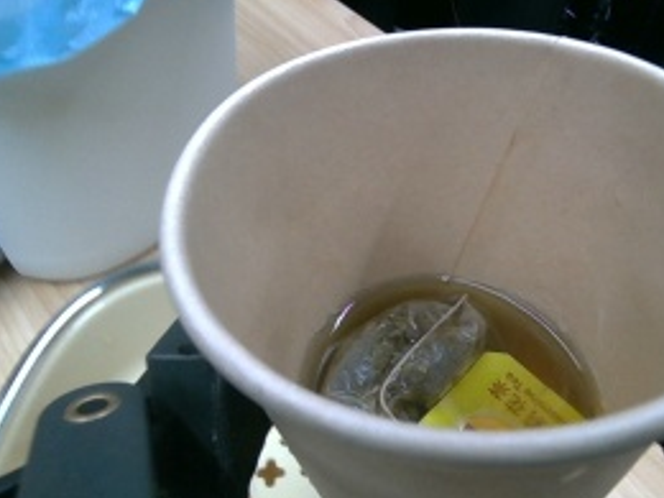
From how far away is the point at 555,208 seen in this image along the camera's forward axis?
4.20 inches

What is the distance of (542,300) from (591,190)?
42mm

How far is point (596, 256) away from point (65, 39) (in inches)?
7.72

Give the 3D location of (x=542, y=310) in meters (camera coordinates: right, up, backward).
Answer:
(0.051, -0.015, -0.130)

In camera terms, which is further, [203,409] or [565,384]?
[565,384]

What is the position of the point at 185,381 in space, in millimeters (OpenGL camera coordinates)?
(-18, -17, -73)

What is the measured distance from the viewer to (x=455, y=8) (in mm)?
1662

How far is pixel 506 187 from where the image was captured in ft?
0.373

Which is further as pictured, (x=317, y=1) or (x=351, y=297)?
(x=317, y=1)

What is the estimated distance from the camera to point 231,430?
0.246ft

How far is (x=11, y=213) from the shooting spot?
11.45 inches

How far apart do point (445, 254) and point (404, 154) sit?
0.124 ft

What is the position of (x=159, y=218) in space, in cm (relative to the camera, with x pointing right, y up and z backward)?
(-10.3, 1.9, -35.4)

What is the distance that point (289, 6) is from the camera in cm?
61.2

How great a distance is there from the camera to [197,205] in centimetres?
7.3

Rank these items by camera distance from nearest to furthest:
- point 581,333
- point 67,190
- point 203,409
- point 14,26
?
1. point 203,409
2. point 581,333
3. point 14,26
4. point 67,190

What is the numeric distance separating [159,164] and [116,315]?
0.164 m

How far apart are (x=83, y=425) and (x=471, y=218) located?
8.9cm

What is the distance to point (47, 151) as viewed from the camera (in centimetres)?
26.7

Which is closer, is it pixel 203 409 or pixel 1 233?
pixel 203 409

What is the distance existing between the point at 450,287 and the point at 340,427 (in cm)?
10.3

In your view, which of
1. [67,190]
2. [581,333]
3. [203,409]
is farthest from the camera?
[67,190]

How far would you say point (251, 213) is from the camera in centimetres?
8.7
